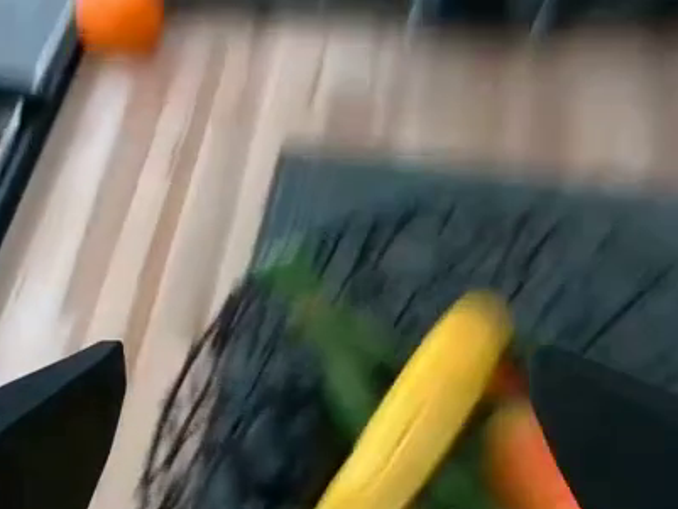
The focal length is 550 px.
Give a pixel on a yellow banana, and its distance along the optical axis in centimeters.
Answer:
(413, 413), 25.7 centimeters

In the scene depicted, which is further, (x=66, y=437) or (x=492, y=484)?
(x=492, y=484)

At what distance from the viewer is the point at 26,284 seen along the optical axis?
0.40 meters

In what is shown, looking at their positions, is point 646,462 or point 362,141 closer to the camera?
point 646,462

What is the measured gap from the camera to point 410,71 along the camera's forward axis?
1.596 feet

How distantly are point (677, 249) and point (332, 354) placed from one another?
275 mm

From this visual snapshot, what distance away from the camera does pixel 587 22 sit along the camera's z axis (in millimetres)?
506

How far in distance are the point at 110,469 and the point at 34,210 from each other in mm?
223

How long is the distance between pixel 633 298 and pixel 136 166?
15.25 inches

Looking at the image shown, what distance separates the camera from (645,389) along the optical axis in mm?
87

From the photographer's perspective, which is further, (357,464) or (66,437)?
(357,464)

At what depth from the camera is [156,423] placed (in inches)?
13.82

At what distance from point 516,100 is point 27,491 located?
1.541 feet

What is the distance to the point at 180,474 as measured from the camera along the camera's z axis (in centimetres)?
33.4

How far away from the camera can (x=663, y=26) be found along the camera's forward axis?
1.648 feet

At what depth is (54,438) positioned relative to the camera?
0.07m

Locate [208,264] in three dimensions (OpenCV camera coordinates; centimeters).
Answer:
(-9.8, 0.8, 40.5)

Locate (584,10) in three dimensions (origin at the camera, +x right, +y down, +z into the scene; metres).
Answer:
(0.210, -0.209, 0.498)
